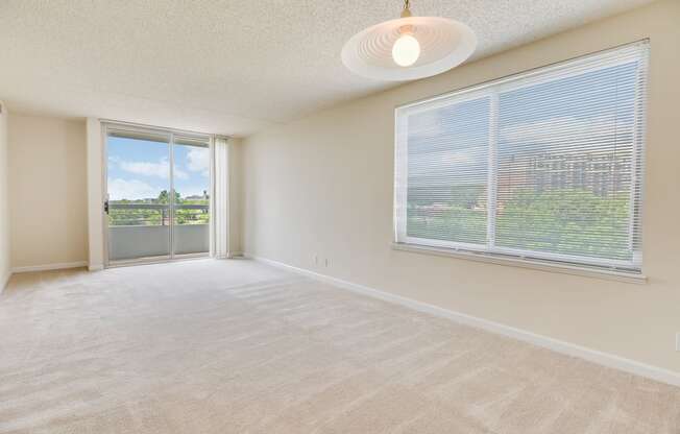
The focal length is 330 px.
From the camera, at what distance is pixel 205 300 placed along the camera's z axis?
3.86m

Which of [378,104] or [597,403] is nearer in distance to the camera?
[597,403]

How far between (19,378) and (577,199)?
4098 mm

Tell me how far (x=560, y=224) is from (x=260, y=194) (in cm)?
505

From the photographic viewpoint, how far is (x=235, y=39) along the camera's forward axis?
270 centimetres

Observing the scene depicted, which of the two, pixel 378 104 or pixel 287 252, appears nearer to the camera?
pixel 378 104

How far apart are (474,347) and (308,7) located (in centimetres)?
285

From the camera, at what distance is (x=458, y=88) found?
323 centimetres

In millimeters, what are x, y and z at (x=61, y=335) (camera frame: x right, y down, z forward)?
(-2377, 1008, 2799)

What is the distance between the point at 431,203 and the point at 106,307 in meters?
3.71

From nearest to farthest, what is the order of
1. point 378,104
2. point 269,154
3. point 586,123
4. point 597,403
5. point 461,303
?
point 597,403 → point 586,123 → point 461,303 → point 378,104 → point 269,154

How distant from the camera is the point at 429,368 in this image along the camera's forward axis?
233 centimetres

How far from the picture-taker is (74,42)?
2.75m

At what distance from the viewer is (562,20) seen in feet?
7.86

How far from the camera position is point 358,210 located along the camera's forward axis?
430cm

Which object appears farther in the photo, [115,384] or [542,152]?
[542,152]

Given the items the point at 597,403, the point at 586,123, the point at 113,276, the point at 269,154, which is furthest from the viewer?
the point at 269,154

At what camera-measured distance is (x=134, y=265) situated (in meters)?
5.84

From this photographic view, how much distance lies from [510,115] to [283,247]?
4044 millimetres

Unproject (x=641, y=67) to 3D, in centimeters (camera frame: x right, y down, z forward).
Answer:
(207, -103, 226)

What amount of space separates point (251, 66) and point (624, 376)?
12.9 ft

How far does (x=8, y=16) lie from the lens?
7.83 ft

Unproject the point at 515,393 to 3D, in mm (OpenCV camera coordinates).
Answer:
(1081, 1088, 2021)
